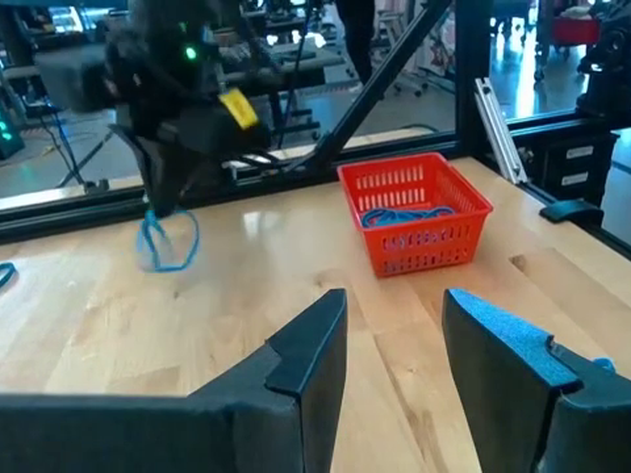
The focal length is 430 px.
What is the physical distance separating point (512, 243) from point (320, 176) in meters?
0.272

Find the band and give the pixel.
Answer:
(170, 243)

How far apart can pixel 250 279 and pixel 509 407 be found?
1.122 feet

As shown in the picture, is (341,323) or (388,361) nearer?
(341,323)

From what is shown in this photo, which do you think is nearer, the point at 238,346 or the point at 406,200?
the point at 238,346

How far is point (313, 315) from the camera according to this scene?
8.7 cm

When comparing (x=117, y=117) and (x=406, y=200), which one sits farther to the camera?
(x=406, y=200)

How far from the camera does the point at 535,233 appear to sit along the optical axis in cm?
39.2

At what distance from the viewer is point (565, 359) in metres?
0.065

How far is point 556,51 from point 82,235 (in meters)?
4.064

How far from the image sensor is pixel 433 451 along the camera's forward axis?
0.732ft

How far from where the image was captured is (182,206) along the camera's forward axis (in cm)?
56.2

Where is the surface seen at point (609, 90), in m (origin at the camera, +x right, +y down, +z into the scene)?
(0.432, -0.216, 0.584)

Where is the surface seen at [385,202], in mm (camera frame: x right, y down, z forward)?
(79, -37, 472)

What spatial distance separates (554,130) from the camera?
0.581 m

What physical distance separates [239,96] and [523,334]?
27.8cm

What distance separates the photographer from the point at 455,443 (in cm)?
22.4

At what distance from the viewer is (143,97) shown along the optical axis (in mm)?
319
